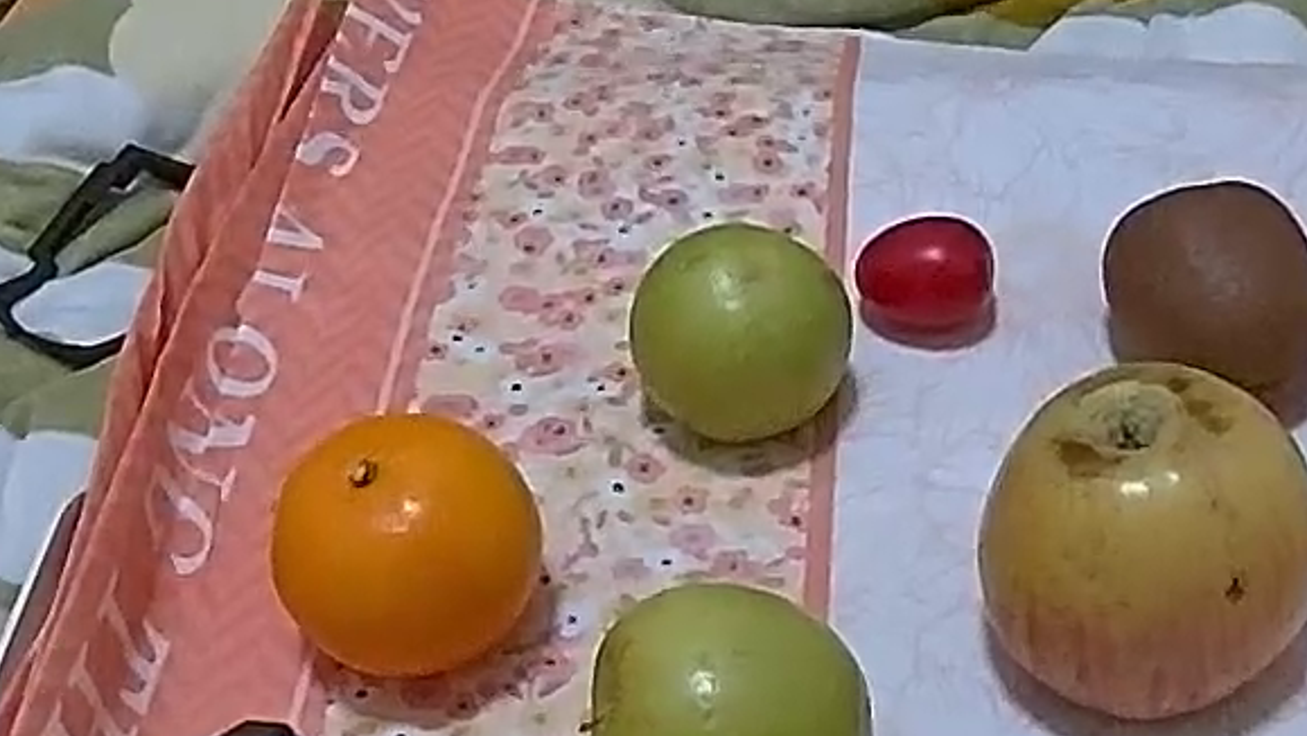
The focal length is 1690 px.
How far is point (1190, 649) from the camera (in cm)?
32.2
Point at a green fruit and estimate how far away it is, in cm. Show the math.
Location: (727, 719)
Edge pixels: (588, 722), (867, 722)
Size in the image = 867 − 588 = 279 px
True size ≈ 5.2 cm
Distance = focal length × true size / size in the image = 1690 × 5.2 / 279 = 31.5 cm
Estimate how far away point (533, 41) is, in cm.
56.6
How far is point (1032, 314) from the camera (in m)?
0.44
